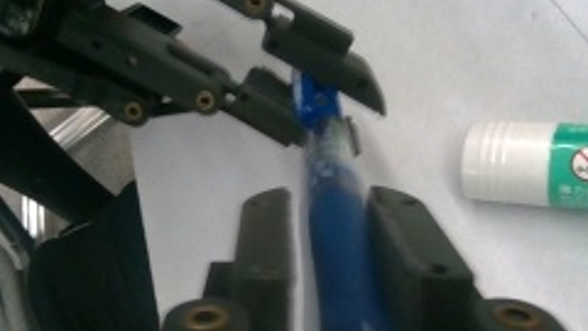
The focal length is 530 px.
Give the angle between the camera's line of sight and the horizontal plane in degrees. approx. 52°
